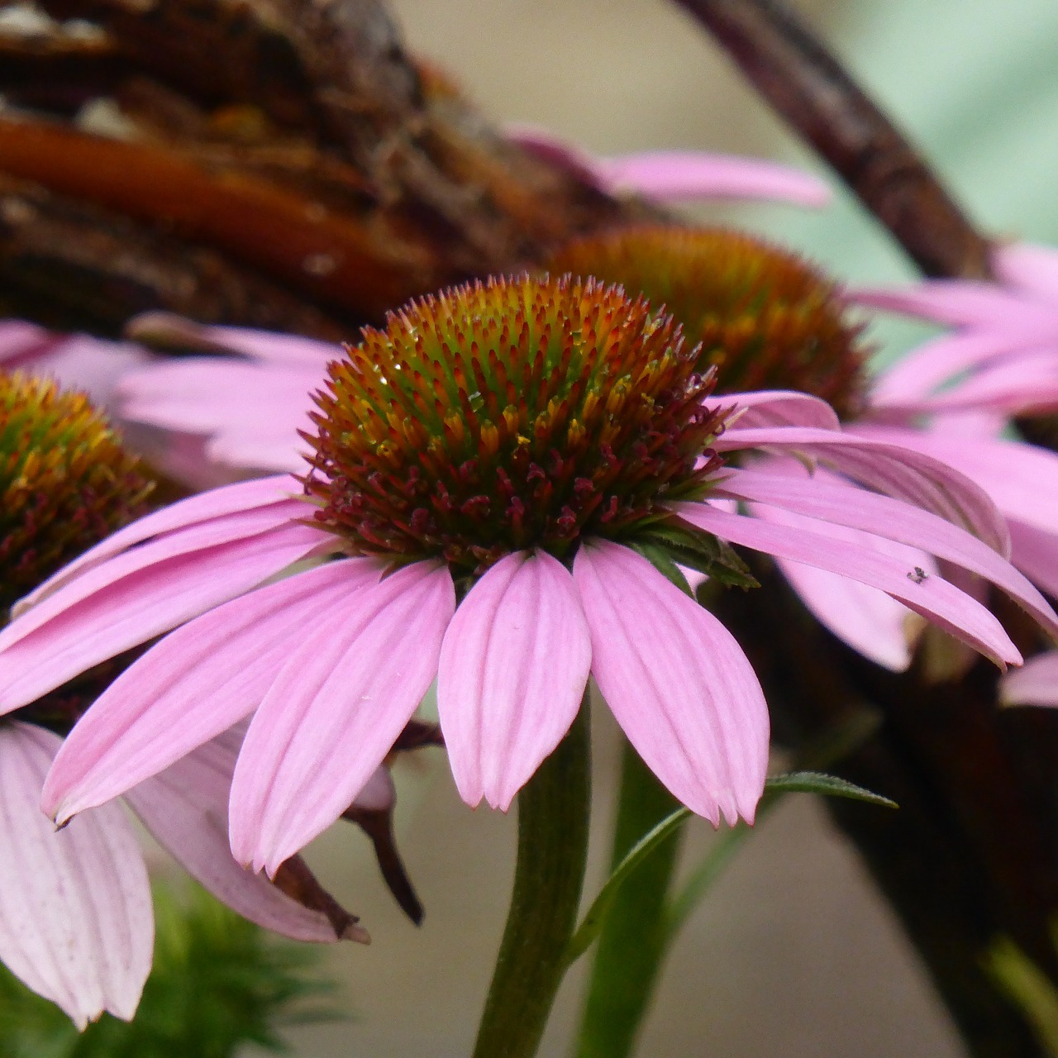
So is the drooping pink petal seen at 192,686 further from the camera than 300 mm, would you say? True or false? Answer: false
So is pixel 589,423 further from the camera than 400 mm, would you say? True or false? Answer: false
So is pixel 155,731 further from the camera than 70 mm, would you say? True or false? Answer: true
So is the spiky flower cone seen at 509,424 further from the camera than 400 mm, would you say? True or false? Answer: false
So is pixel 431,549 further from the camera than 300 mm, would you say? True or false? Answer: false
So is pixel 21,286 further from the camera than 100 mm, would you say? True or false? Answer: true
